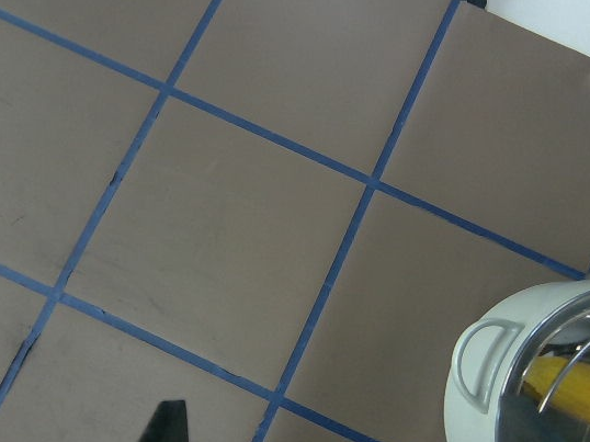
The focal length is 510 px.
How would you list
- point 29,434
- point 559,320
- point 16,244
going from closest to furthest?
point 559,320 < point 29,434 < point 16,244

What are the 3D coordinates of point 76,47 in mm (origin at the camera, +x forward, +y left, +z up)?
(551, 236, 187)

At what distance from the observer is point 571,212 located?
1.734ft

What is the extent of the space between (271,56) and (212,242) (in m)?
0.213

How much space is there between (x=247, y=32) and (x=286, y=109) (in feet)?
0.324

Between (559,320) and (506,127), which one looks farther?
(506,127)

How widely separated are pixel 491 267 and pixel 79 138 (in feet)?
1.466

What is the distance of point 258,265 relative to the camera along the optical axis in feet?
1.681

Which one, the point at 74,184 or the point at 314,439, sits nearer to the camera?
the point at 314,439

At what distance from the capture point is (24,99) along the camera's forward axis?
0.539 meters

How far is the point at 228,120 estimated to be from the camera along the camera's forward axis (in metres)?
0.540

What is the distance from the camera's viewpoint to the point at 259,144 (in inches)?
21.09

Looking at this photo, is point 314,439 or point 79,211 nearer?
point 314,439

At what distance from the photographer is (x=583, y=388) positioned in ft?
1.349

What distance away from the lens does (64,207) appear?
0.519 metres

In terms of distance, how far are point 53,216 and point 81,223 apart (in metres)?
0.030

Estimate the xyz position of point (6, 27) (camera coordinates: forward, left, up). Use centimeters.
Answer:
(55.4, 31.4, 21.0)

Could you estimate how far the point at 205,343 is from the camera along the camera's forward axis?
1.632 feet

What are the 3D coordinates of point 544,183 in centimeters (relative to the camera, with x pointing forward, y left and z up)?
(53.3, -26.4, 3.9)

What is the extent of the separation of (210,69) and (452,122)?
0.267 meters

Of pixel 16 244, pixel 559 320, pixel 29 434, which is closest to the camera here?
pixel 559 320

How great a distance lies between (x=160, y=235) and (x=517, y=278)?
0.366 meters

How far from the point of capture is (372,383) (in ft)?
1.620
